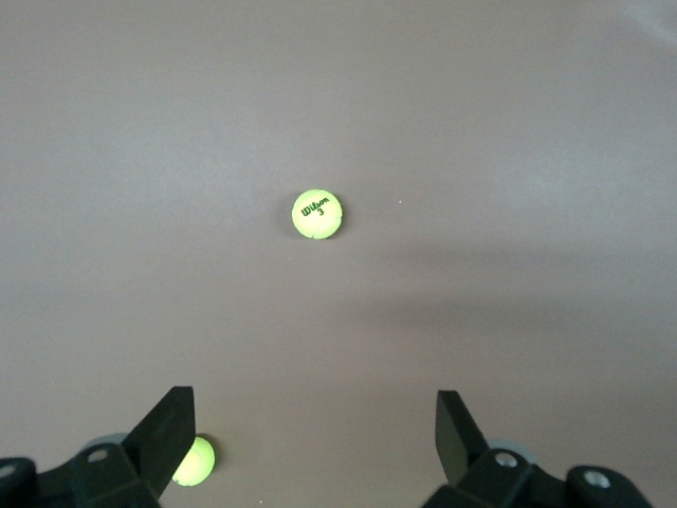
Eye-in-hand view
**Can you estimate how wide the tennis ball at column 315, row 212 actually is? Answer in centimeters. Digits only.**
6.7

